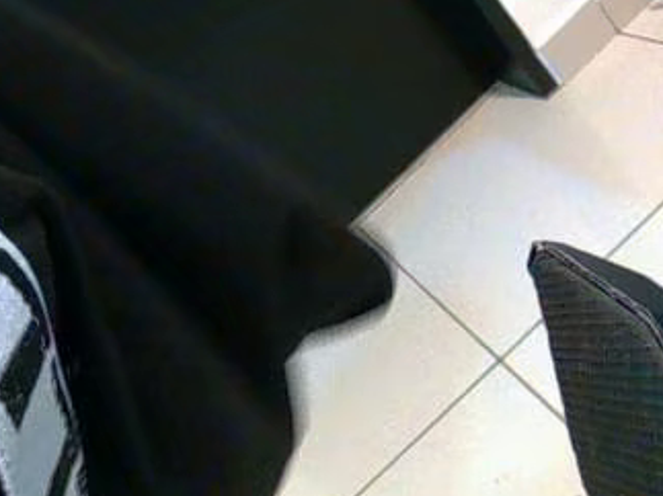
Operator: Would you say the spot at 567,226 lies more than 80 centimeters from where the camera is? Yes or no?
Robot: yes
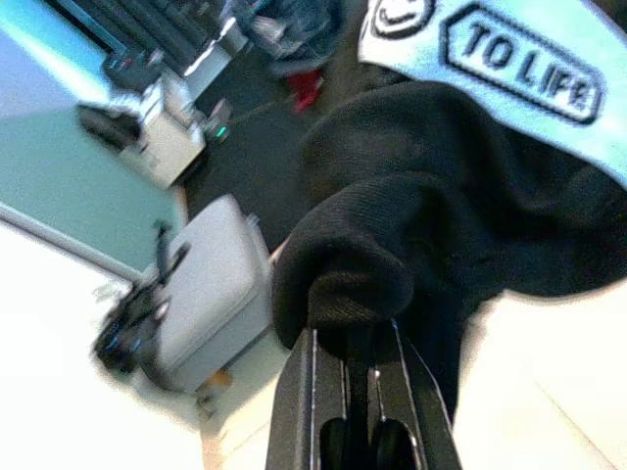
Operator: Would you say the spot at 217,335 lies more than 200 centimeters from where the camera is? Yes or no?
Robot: no
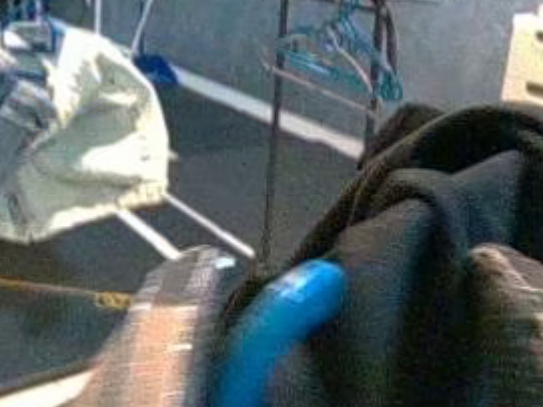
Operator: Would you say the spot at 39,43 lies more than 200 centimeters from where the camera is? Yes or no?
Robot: no
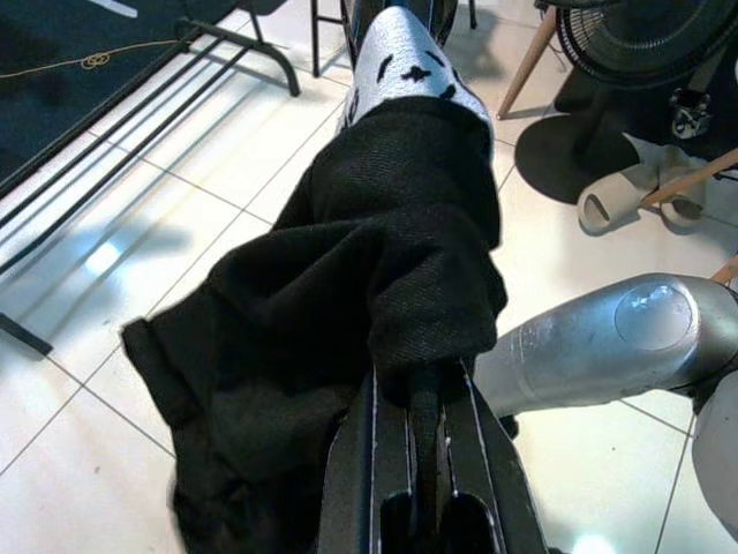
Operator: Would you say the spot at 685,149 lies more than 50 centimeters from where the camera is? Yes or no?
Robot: yes
